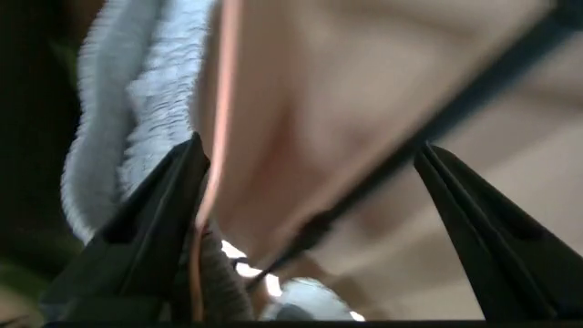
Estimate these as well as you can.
1. From the viewpoint of this shot, is the point at x=466, y=147 under 100 centimetres away?
Yes
2. Guess how far the point at x=413, y=109 is from the lens.
The point at x=413, y=109 sits about 41.0 centimetres away.
3. which is nearer, the point at x=478, y=162 or the point at x=526, y=95
The point at x=526, y=95, it seems.
4. Work out how far the point at x=526, y=95 is from the point at x=466, y=147.
About 10.6 centimetres apart.
